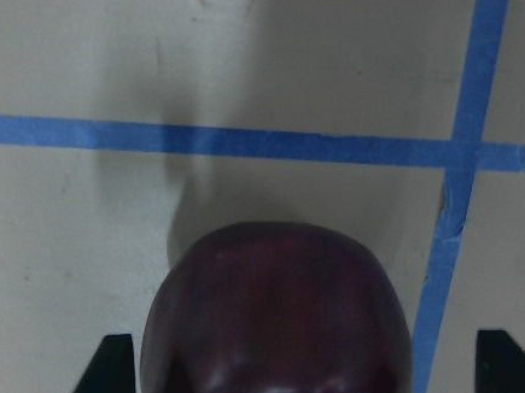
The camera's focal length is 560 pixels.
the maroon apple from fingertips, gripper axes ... Left 8 mm, up 16 mm, back 24 mm
